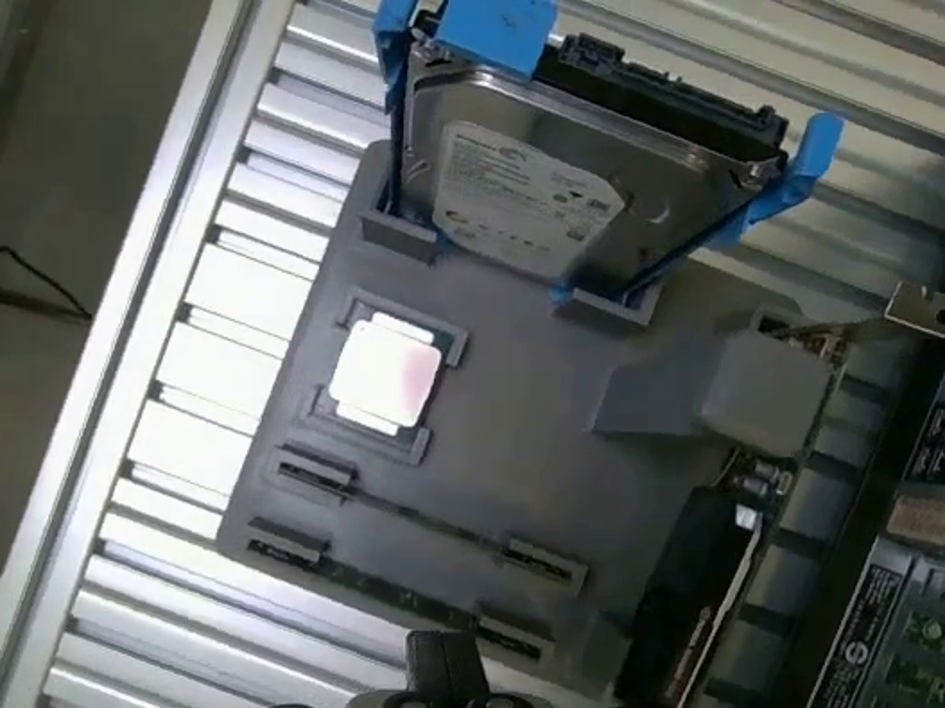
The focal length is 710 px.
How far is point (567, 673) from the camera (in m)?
0.327
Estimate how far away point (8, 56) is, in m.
1.095
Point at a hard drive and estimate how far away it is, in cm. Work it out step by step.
Pixel: (574, 176)
Edge pixels: (406, 95), (721, 220)
Span in the image = √((721 − 406)² + (220 − 95)²) = 339 px
Actual span ≈ 9.8 cm
Depth = focal length × actual span ÷ span in the image = 710 × 9.8 ÷ 339 = 20.5 cm
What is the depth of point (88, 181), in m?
1.164
